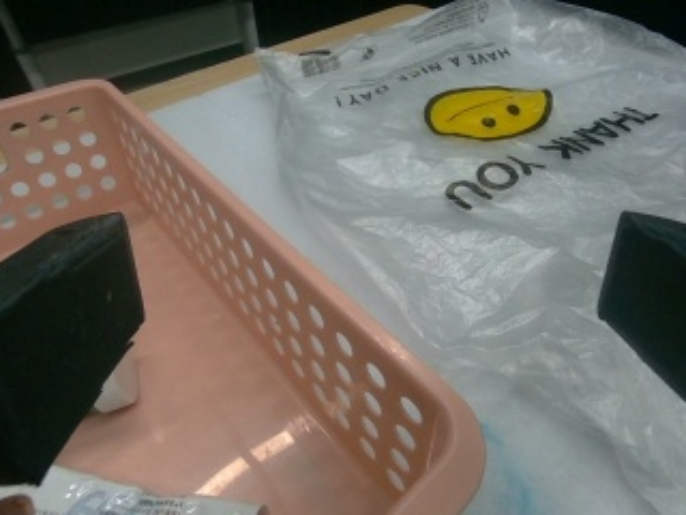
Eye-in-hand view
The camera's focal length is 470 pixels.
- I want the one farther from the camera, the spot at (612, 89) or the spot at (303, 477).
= spot at (612, 89)
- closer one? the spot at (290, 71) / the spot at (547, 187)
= spot at (547, 187)
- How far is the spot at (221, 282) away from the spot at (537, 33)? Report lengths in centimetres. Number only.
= 44.0
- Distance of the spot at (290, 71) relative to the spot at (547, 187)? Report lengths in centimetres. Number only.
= 24.0
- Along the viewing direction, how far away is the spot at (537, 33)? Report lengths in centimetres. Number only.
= 48.4
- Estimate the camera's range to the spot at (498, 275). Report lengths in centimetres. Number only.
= 26.3
